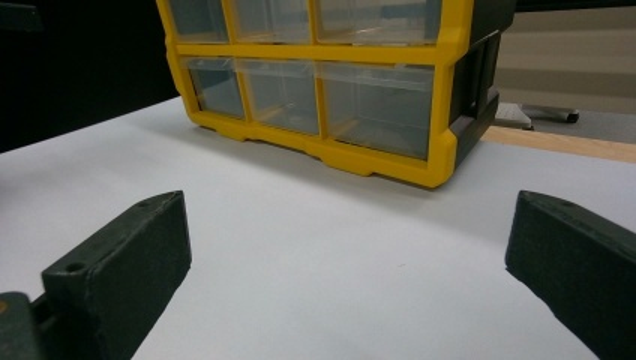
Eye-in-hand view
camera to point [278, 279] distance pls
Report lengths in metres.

Looks like 0.218 m.

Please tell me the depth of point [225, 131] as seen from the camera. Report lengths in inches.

17.5 in, roughly.

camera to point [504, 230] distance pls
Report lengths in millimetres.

The camera is 233 mm from point [504, 230].

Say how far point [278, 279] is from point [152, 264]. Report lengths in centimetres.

About 15.2 cm apart.

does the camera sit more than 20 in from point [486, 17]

No

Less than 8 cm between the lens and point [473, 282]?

No

